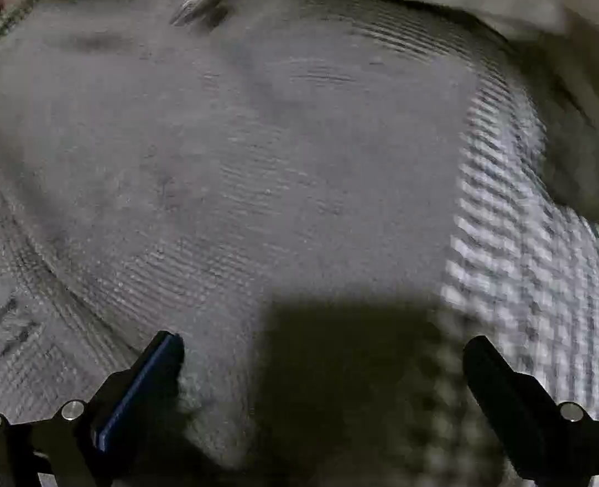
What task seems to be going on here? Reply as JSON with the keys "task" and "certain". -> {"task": "handling fabric, perhaps picking up or arranging the grey cloth", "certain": false}
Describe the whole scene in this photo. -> A rumpled grey fabric with a fine ribbed texture fills most of the view, with a black-and-white checked fabric along the right side. Two dark gripper fingers reach in from the bottom corners, and a dark shadow falls on the cloth between them. The picture is dim and a little blurry.
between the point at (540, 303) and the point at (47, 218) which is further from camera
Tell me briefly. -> The point at (540, 303) is the more distant one.
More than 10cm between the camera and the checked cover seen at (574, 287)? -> Yes
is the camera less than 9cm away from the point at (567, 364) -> No
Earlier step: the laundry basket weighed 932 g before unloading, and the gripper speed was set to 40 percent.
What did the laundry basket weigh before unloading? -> The laundry basket weighed 932 g before unloading.
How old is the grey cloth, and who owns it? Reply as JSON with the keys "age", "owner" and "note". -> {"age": null, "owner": null, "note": "The photo can't show the cloth's age or its owner."}
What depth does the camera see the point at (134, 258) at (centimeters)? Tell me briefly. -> Around 16.0cm.
